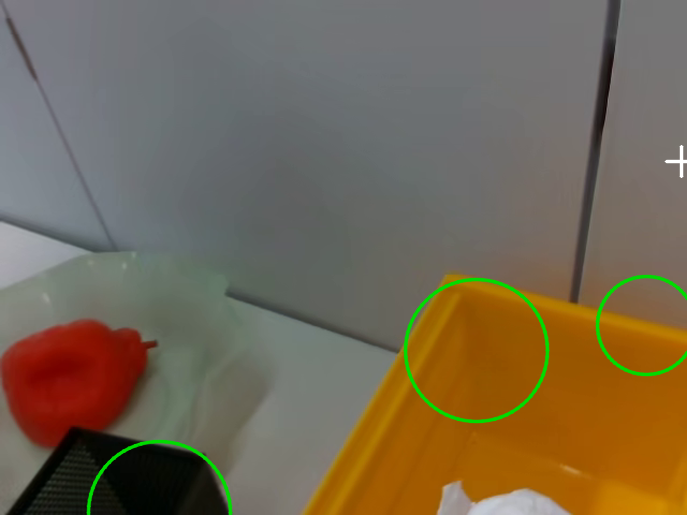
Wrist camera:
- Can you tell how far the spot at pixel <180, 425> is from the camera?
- approximately 425 mm
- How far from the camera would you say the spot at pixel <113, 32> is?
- approximately 411 mm
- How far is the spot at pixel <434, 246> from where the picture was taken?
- approximately 392 mm
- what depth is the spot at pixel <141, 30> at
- approximately 398 mm
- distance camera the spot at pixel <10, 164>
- approximately 576 mm
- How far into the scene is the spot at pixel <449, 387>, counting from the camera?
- approximately 339 mm
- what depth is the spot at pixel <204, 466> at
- approximately 280 mm
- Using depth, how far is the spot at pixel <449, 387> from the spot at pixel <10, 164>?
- approximately 448 mm
